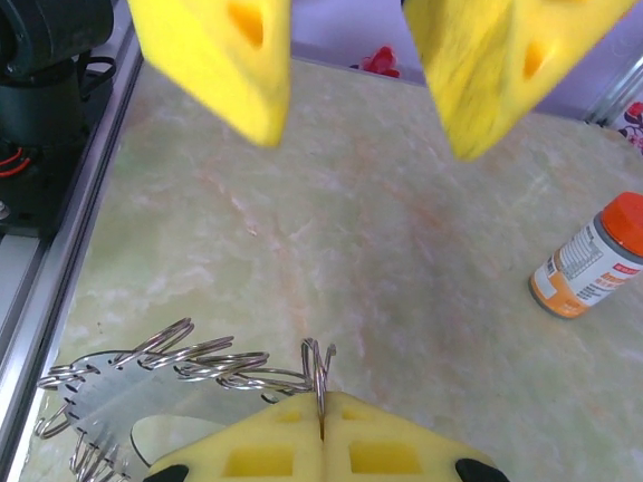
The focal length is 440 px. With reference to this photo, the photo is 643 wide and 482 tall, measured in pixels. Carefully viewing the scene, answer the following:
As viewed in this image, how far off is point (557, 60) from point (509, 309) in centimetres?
33.7

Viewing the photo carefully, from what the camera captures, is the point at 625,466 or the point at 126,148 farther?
the point at 126,148

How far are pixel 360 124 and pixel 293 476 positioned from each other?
1.528 ft

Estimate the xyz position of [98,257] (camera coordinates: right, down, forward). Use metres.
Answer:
(-0.153, 0.011, 0.294)

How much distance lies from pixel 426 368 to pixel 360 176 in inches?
7.89

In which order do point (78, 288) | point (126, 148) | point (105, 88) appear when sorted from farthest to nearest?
point (105, 88), point (126, 148), point (78, 288)

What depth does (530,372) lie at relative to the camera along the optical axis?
0.34 metres

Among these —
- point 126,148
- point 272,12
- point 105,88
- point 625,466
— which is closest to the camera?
point 272,12

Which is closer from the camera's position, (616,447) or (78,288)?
(78,288)

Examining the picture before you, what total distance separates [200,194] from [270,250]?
0.08 m

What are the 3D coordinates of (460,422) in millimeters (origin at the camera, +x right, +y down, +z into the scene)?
(93, 122, 291)

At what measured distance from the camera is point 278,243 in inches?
13.69

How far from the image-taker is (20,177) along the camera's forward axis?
12.06 inches

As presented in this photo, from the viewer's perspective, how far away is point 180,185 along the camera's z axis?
14.08 inches

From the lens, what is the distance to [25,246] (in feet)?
0.94

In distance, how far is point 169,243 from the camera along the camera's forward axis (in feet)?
1.04

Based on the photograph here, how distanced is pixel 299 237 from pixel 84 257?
0.16 meters

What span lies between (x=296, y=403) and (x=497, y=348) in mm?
299

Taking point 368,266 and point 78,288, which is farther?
point 368,266

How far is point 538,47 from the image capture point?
7.1 centimetres

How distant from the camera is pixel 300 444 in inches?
2.72

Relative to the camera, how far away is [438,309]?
350 mm

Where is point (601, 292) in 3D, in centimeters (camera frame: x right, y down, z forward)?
(22.5, 4.2, 35.1)
